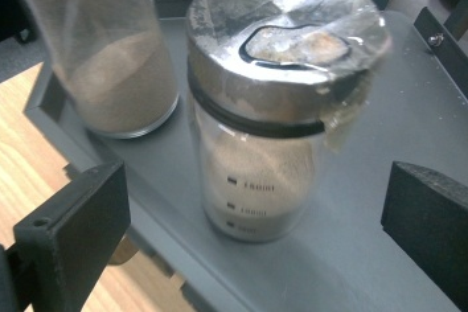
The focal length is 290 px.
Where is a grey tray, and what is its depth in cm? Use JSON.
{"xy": [414, 114], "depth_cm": 19.2}
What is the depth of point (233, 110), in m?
0.077
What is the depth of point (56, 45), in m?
0.131
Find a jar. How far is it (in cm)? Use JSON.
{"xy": [114, 68], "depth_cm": 13.9}
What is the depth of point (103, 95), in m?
0.150
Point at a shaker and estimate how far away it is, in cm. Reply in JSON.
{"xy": [267, 127], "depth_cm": 8.0}
